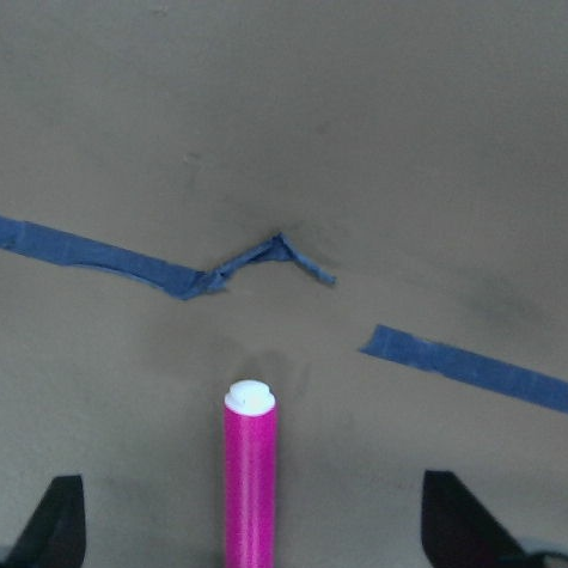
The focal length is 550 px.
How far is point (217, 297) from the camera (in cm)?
16.7
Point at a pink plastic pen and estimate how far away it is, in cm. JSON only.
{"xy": [250, 403], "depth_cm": 16.4}
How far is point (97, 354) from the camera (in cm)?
17.0
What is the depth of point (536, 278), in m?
0.168
